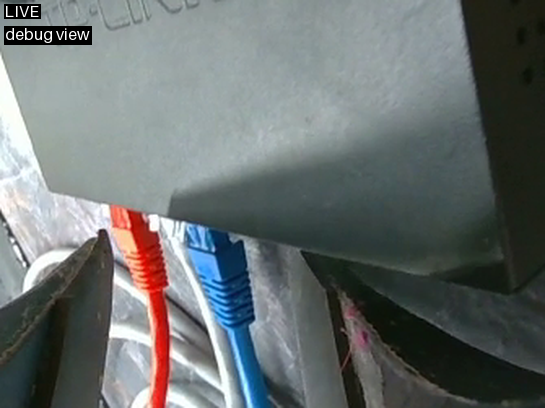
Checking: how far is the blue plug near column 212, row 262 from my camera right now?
approx. 15 centimeters
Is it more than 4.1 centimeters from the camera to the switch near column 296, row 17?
yes
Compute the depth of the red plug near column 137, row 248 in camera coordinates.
approx. 19 centimeters
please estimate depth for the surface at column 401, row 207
approx. 9 centimeters
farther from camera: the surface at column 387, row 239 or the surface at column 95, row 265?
the surface at column 95, row 265
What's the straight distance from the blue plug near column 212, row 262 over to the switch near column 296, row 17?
approx. 8 centimeters
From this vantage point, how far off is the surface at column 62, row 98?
approx. 16 centimeters
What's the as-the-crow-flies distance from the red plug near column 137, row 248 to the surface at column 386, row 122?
approx. 12 centimeters
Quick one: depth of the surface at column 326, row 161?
approx. 10 centimeters
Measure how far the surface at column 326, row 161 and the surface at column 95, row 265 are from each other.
approx. 5 centimeters
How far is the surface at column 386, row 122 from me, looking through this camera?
approx. 9 centimeters
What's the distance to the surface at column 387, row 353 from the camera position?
approx. 8 centimeters
